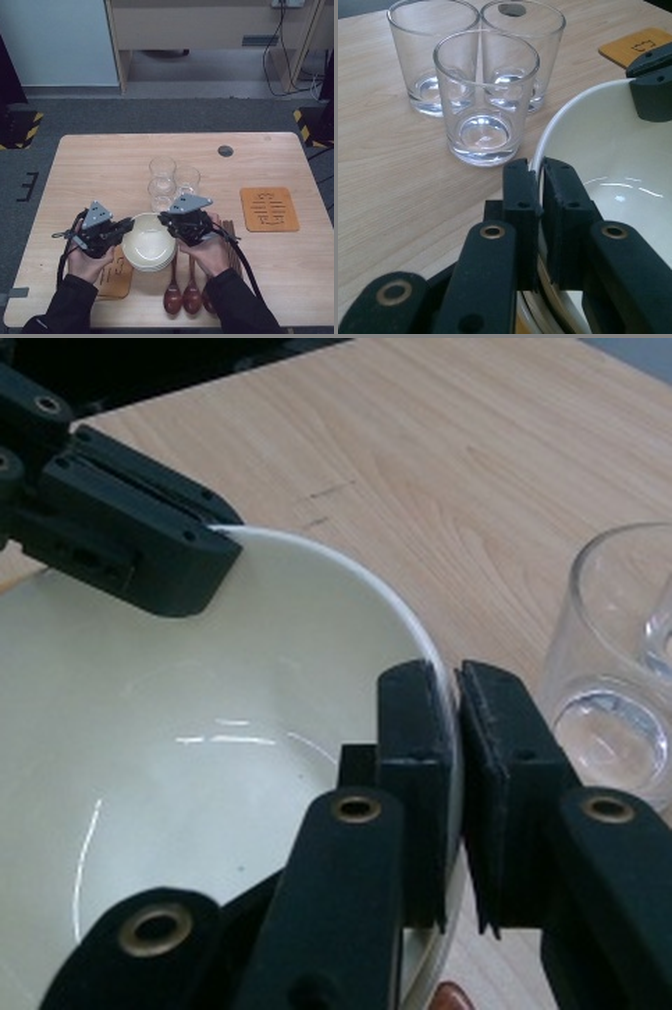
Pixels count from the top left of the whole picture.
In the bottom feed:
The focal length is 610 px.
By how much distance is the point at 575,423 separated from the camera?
390 mm

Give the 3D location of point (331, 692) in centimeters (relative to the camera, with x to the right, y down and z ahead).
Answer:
(-0.1, 0.4, 14.8)

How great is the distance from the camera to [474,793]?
0.079 m

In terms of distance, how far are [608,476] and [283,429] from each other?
7.97 inches

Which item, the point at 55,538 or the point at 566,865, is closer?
the point at 566,865

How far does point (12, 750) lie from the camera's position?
14.4 cm

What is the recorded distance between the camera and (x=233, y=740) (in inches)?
6.72

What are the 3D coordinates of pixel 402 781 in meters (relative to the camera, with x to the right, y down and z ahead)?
(0.008, 0.013, 0.072)

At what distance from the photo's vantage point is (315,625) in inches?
5.35

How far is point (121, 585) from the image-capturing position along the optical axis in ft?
0.410

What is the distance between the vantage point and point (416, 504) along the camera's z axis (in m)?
0.337

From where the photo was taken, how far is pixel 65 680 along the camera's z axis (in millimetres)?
150

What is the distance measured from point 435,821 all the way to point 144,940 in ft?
0.112

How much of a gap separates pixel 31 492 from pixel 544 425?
13.86 inches

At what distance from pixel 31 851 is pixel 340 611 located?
0.093 metres

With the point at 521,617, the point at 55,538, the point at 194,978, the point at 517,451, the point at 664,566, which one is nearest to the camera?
the point at 194,978

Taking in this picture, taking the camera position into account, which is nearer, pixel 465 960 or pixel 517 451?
pixel 465 960

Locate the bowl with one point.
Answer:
[79, 801]
